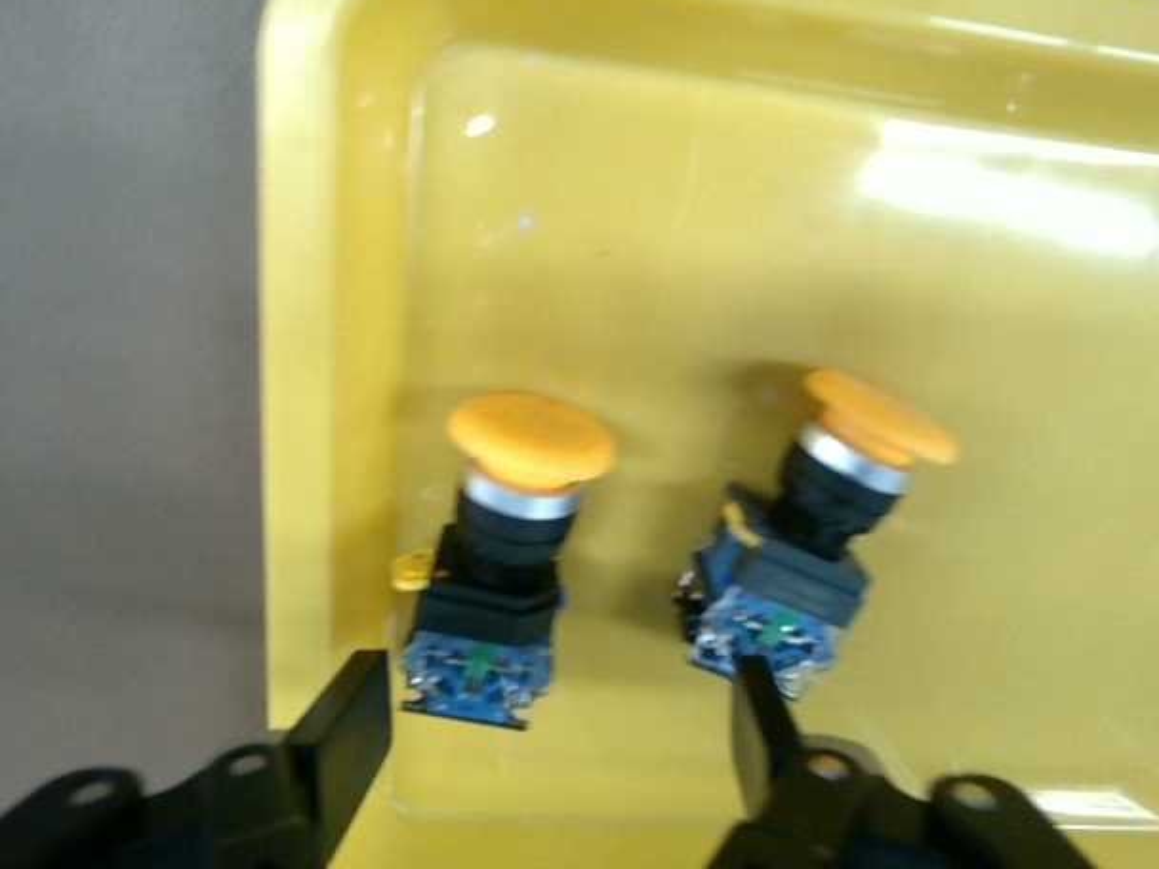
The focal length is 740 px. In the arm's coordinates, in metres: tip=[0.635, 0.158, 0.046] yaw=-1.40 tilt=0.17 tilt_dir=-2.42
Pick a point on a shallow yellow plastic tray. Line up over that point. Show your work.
Shallow yellow plastic tray: at (637, 187)
Spot straight below the gripper: (563, 631)
Error right in the image: about 0.020 m
Error up in the image: about 0.107 m
Image right, in the arm's axes = (cos(yaw), sin(yaw)) = (cos(-1.40), sin(-1.40)) = (0.170, -0.985)
Image up, in the arm's axes = (-sin(yaw), cos(yaw)) = (0.985, 0.170)
Move = error right * image right + error up * image up = 0.020 * (0.170, -0.985) + 0.107 * (0.985, 0.170) = (0.109, -0.002) m
New position = tip + move = (0.635, 0.158) + (0.109, -0.002) = (0.744, 0.156) m
Distance to move = sqrt(0.109^2 + (-0.002)^2) = 0.109 m
Lined up before the move (within 0.02 m)? 0.109 >= 0.02, so no
